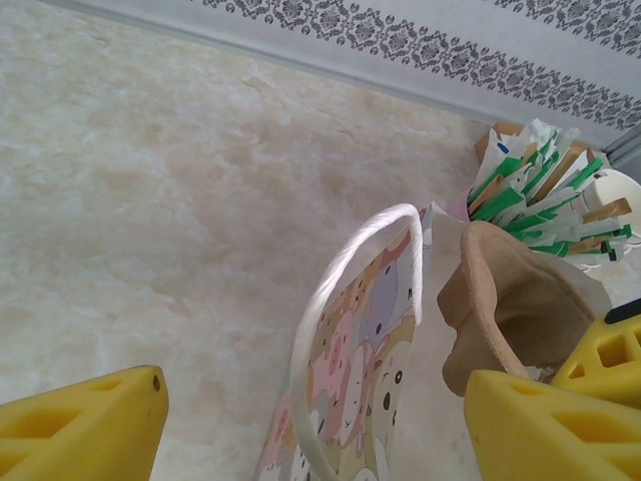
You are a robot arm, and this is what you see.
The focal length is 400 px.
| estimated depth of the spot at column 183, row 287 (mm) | 417 |
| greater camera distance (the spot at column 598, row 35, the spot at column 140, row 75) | spot at column 598, row 35 |
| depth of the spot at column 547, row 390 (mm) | 78 |
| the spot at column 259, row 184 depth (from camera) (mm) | 508 |
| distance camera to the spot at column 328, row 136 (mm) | 587 |
